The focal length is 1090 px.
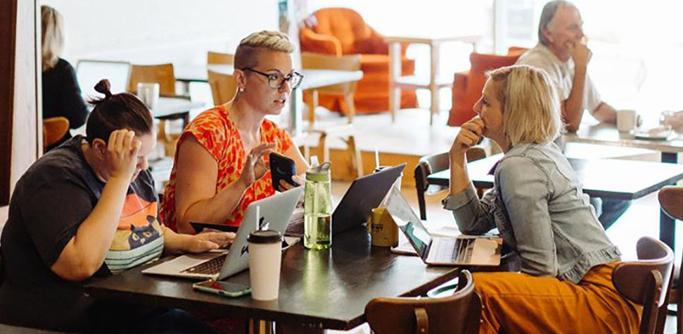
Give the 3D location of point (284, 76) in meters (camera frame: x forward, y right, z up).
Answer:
(3.53, -0.19, 0.29)

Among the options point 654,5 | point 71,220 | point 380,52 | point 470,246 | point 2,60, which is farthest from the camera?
point 380,52

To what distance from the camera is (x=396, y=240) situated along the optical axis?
10.1 feet

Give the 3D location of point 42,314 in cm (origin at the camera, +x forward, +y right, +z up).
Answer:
(268, -74, -36)

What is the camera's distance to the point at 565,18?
5.39 m

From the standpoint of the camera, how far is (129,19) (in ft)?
19.7

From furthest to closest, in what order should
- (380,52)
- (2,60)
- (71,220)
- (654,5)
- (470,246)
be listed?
1. (380,52)
2. (654,5)
3. (2,60)
4. (470,246)
5. (71,220)

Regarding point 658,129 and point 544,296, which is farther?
point 658,129

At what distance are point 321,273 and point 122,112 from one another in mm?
639

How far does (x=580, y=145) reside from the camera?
7.80 metres

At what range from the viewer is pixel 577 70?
531 cm

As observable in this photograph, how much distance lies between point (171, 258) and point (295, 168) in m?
0.58

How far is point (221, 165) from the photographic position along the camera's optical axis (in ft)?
11.2

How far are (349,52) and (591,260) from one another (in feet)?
22.6

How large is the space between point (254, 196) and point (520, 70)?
0.93 metres

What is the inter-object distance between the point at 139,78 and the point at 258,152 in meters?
3.11

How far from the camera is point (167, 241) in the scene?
296 cm

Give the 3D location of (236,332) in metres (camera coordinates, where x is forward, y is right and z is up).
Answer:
(3.26, -0.31, -0.50)

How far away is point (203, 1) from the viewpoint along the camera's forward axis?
6738mm

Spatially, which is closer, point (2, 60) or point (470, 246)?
point (470, 246)

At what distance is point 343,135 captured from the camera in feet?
26.6

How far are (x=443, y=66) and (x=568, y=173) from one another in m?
6.44

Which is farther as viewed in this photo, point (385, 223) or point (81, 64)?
point (81, 64)
